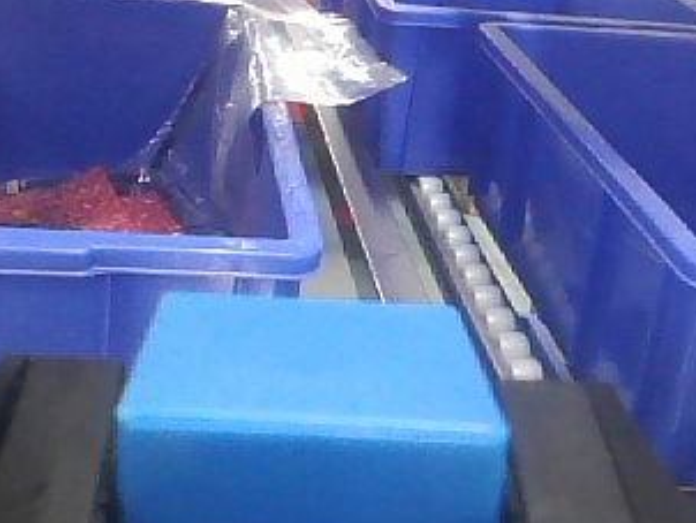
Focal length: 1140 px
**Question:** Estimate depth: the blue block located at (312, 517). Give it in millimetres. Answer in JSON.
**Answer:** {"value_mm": 101}

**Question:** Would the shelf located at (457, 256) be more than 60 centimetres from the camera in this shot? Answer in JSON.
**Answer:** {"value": true}

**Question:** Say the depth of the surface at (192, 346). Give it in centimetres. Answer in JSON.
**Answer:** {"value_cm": 10.8}

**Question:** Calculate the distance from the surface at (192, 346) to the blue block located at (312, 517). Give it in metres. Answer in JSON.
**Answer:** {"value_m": 0.020}

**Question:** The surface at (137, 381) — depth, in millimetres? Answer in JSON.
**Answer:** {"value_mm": 102}

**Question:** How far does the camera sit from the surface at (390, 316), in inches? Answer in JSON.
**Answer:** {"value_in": 4.7}

